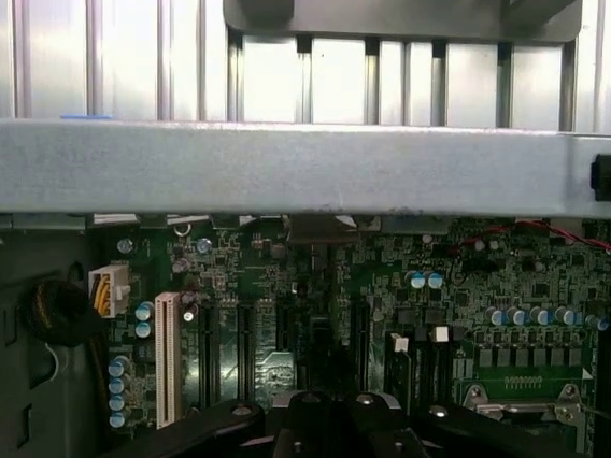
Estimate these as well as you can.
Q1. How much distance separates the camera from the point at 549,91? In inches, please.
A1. Roughly 10.0 in

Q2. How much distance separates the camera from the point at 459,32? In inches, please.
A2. Roughly 9.6 in

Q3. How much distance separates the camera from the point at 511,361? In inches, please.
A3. Roughly 9.2 in

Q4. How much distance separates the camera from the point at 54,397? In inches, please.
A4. Roughly 7.4 in

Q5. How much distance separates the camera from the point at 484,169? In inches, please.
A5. Roughly 3.1 in

